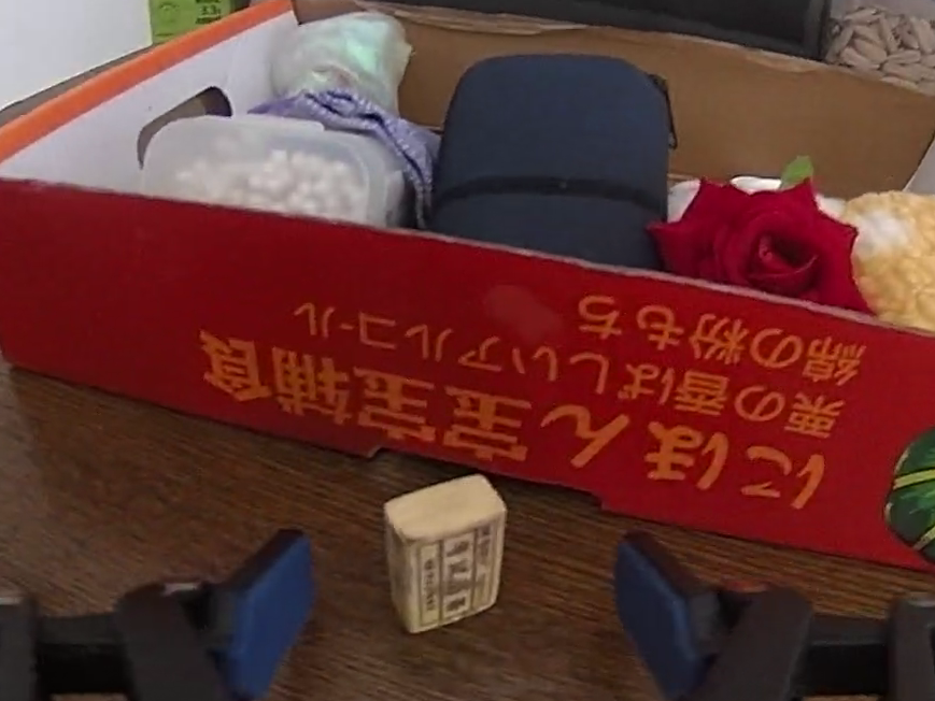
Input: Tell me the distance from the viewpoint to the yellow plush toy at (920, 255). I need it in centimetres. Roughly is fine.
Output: Its depth is about 20 centimetres.
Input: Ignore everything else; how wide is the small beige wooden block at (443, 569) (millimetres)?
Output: It's about 24 millimetres across.
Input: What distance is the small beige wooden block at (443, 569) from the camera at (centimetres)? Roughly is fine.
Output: Around 16 centimetres.
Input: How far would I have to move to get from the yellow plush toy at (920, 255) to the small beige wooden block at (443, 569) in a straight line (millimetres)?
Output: I'd say 157 millimetres.
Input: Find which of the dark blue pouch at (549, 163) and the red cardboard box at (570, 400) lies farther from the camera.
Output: The dark blue pouch is more distant.
